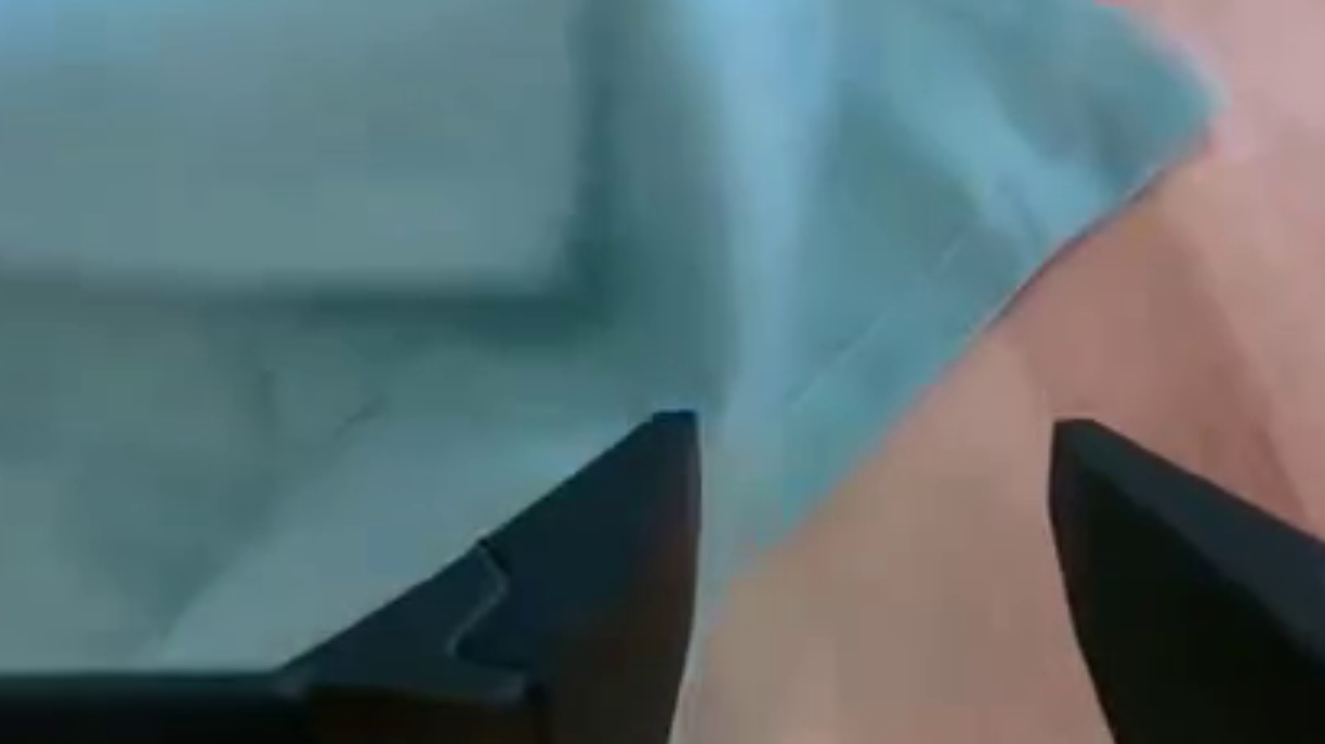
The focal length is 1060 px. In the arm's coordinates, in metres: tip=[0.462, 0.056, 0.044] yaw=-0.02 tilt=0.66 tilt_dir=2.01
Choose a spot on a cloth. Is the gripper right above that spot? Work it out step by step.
Cloth: at (368, 128)
Going straight down, the gripper lands at: (971, 482)
Offset right in the picture ≈ -0.091 m
Offset up in the picture ≈ 0.057 m
Picture right, in the arm's axes = (cos(yaw), sin(yaw)) = (cos(-0.02), sin(-0.02)) = (1.000, -0.020)
Picture up, in the arm's axes = (-sin(yaw), cos(yaw)) = (0.020, 1.000)
Move = offset right · picture right + offset up · picture up = -0.091 · (1.000, -0.020) + 0.057 · (0.020, 1.000) = (-0.090, 0.059) m
New position = tip + move = (0.462, 0.056) + (-0.090, 0.059) = (0.372, 0.115) m
Length of the move = √((-0.090)² + 0.059²) = 0.108 m
Lined up (within 0.02 m)? 0.108 ≥ 0.02, so no
